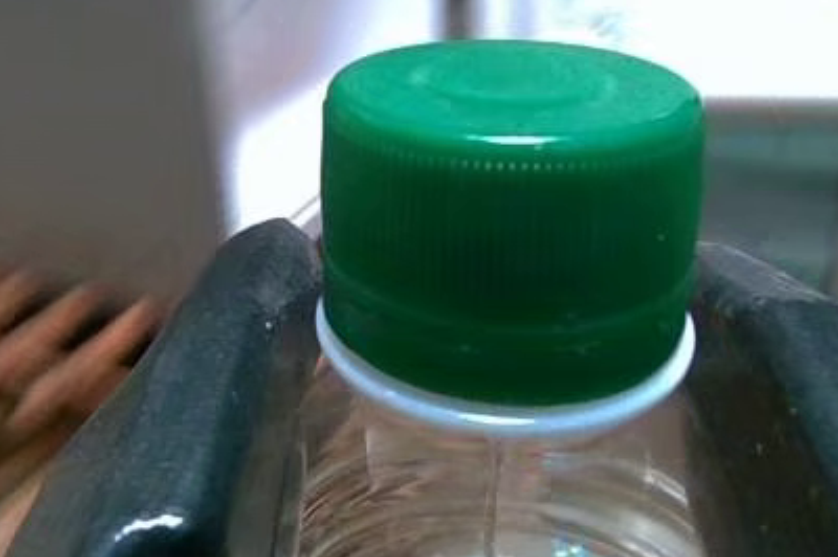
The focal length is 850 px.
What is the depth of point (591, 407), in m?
0.068
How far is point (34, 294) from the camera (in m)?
0.484
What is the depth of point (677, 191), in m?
0.066
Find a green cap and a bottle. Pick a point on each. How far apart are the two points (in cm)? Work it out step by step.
Green cap: at (512, 181), depth ≈ 6.0 cm
Bottle: at (497, 541), depth ≈ 8.3 cm
Difference across the image ≈ 3.5 cm
Depth difference = 8.3 − 6.0 = 2.3 cm
Straight-line distance = √(difference across the image² + depth difference²) = √(3.5² + 2.3²) = 4.2 cm
